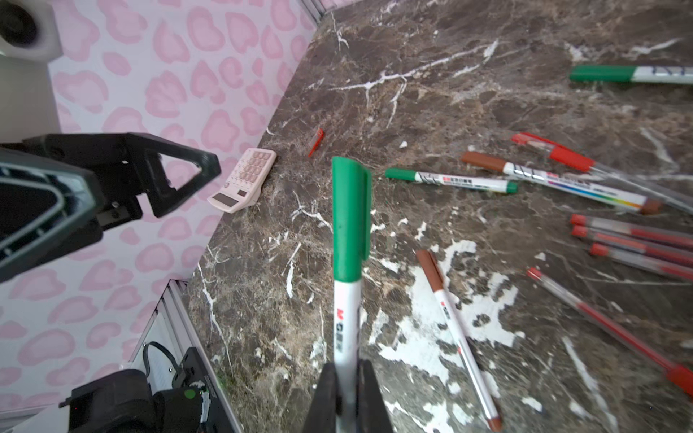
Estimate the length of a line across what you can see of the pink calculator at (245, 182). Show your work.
Real size: about 14.4 cm
Opposite edges: (223, 211), (271, 150)
Apparent size = sqrt((271 - 223)^2 + (211 - 150)^2) = 78 px
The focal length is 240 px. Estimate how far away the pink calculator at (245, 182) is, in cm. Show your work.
Depth = focal length * real size / apparent size = 240 * 14.4 / 78 = 44.3 cm
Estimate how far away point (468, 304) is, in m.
0.222
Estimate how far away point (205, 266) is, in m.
0.517
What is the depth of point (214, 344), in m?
0.415
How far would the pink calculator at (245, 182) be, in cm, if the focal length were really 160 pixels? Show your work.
Depth = focal length * real size / apparent size = 160 * 14.4 / 78 = 29.5 cm
